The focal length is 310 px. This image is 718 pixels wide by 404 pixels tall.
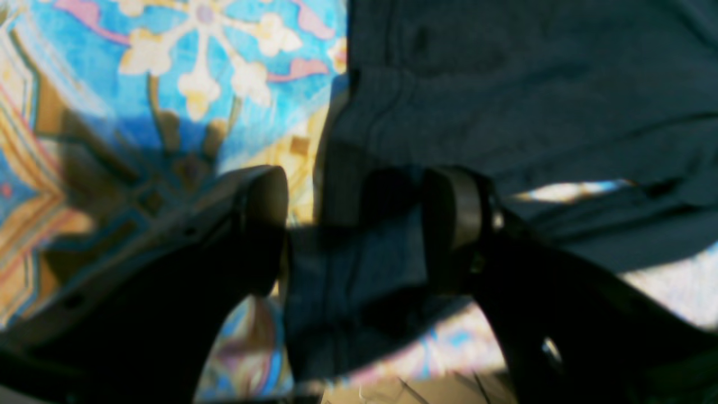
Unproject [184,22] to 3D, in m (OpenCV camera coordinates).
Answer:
(-0.059, -0.060, 0.099)

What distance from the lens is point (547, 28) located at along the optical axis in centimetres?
14.6

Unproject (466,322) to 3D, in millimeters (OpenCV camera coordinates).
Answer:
(58, 67, 174)

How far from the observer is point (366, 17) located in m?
0.117

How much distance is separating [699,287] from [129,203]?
0.418 m

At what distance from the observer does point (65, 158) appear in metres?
0.097

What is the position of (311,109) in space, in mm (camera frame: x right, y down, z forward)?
(-21, -38, 120)

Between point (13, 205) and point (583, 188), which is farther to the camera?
point (583, 188)

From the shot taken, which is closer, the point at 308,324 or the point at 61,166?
the point at 61,166

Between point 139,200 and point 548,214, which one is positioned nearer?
point 139,200

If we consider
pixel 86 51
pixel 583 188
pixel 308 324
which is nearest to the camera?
pixel 86 51

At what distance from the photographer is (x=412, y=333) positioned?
0.163m

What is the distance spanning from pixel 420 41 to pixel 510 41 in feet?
0.155

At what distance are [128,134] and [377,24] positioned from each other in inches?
3.88

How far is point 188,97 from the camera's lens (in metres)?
0.104

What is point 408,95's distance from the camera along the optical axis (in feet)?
0.400

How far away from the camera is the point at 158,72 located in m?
0.100

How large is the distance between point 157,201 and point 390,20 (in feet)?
0.366

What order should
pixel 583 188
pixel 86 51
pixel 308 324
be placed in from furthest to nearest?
pixel 583 188 → pixel 308 324 → pixel 86 51

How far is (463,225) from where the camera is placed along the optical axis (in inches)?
3.09

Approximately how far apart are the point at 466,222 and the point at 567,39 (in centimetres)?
13.7

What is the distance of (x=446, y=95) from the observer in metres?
0.129
